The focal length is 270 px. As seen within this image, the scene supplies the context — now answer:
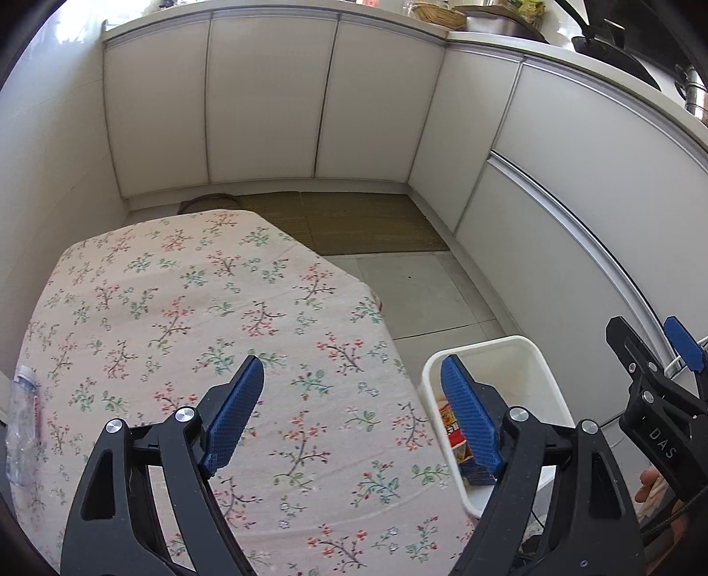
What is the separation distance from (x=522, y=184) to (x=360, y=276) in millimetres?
515

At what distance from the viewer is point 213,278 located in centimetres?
34.3

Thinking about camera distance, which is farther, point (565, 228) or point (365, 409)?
point (565, 228)

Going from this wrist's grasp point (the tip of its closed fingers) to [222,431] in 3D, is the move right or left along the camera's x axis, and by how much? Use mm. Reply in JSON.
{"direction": "left", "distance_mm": 40}

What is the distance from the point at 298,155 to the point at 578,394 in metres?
1.117

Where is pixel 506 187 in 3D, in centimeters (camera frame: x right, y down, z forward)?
(40.7, -27.3, 61.0)

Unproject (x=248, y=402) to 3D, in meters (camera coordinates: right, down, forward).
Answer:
(-0.040, 0.043, 0.092)

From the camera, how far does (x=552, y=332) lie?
52.0 centimetres

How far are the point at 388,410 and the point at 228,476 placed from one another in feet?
0.581

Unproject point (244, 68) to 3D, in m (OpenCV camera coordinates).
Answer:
(-0.342, -0.686, 0.587)

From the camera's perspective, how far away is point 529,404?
354 millimetres

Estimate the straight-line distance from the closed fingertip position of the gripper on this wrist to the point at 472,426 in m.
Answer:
0.067

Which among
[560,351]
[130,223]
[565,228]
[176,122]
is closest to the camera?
[565,228]

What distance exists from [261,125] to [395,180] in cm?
59.4

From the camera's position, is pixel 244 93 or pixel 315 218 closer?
pixel 244 93

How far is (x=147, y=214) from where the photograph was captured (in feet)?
2.701

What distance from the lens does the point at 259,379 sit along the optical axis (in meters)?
0.105

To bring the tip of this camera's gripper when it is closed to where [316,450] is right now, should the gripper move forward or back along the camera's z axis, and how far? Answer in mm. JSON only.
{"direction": "forward", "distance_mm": 99}

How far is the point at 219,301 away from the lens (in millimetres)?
323

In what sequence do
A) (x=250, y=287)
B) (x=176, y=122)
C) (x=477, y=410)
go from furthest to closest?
(x=176, y=122) > (x=250, y=287) > (x=477, y=410)

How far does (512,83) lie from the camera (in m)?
0.477

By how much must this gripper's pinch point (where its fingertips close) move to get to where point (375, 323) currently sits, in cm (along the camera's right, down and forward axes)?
(2.7, 0.8, 21.8)

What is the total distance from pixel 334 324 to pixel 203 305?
173mm

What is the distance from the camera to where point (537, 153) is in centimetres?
48.7

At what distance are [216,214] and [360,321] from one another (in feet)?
1.072

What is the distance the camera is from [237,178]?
883 mm

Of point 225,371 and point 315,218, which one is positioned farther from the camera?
point 315,218
